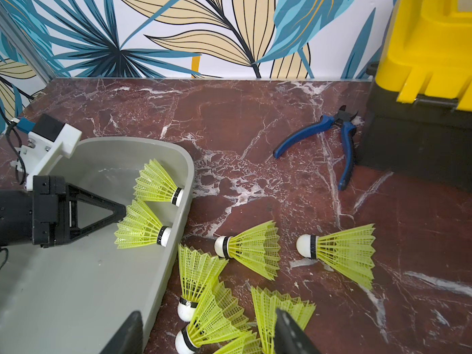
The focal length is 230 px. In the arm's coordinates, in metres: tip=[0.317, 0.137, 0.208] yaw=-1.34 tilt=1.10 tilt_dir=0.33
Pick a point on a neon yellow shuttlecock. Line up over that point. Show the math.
Neon yellow shuttlecock: pixel (200, 267)
Going straight down, the gripper lands at: (236, 347)
Gap right in the picture ≈ -0.036 m
Gap up in the picture ≈ 0.072 m
Picture right, in the arm's axes = (cos(yaw), sin(yaw)) = (cos(-1.34), sin(-1.34)) = (0.229, -0.973)
Picture up, in the arm's axes = (-sin(yaw), cos(yaw)) = (0.973, 0.229)
Move = gap right · picture right + gap up · picture up = -0.036 · (0.229, -0.973) + 0.072 · (0.973, 0.229) = (0.062, 0.052) m
Target = tip + move = (0.317, 0.137) + (0.062, 0.052) = (0.379, 0.189) m
Distance to move = √(0.062² + 0.052²) = 0.081 m
Lined up before the move (within 0.02 m)? 0.081 ≥ 0.02, so no
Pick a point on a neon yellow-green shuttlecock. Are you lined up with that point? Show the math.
Neon yellow-green shuttlecock: pixel (141, 229)
Going straight down, the gripper lands at: (236, 347)
Gap right in the picture ≈ -0.121 m
Gap up in the picture ≈ 0.128 m
Picture right, in the arm's axes = (cos(yaw), sin(yaw)) = (cos(-1.34), sin(-1.34)) = (0.229, -0.973)
Picture up, in the arm's axes = (-sin(yaw), cos(yaw)) = (0.973, 0.229)
Move = gap right · picture right + gap up · picture up = -0.121 · (0.229, -0.973) + 0.128 · (0.973, 0.229) = (0.097, 0.147) m
Target = tip + move = (0.317, 0.137) + (0.097, 0.147) = (0.414, 0.284) m
Distance to move = √(0.097² + 0.147²) = 0.176 m
Lined up (within 0.02 m)? 0.176 ≥ 0.02, so no
